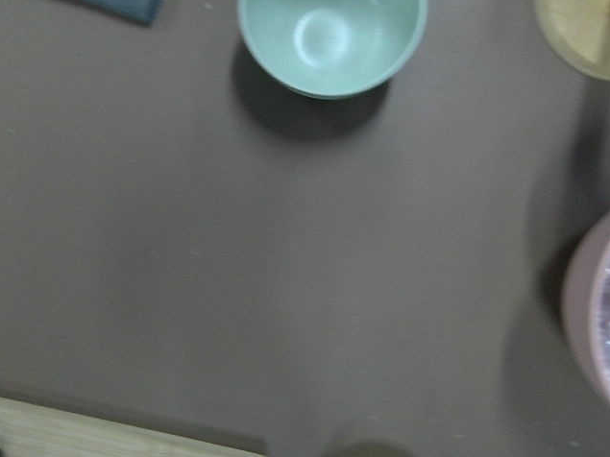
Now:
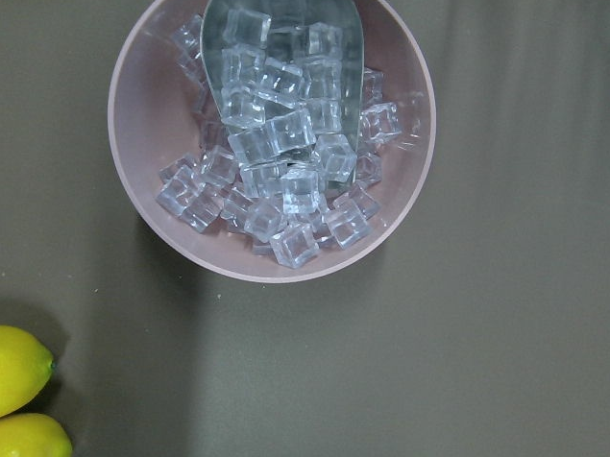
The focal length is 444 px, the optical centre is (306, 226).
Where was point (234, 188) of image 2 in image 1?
out of view
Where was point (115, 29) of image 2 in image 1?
[489, 186]
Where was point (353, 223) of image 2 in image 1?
out of view
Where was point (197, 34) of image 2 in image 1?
out of view
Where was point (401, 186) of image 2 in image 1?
out of view
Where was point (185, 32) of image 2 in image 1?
out of view
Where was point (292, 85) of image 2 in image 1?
out of view
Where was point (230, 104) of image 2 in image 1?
out of view
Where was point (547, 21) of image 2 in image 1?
out of view
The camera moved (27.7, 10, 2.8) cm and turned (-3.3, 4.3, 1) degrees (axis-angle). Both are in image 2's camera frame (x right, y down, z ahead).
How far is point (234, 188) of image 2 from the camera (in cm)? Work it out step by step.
Same point in image 1: out of view, so can't triangulate
Depth by eye ≈ 30.9 cm
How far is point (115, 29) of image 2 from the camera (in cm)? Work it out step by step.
Same point in image 1: (489, 186)
Lens distortion: small
Without the rotation = (489, 186) rotated by (3.3, -4.3, -1) degrees = (451, 159)
Disparity in x = 451 − 115 = 336 px
Pixels from centre = 451 − 306 = 145 px
Depth = (focal length × move right − pixels from centre × move ahead) / disparity = (444 × 27.7 − 145 × 2.8) / 336 = (12298.8 − 406) / 336 = 11892.8 / 336 = 35.4 cm
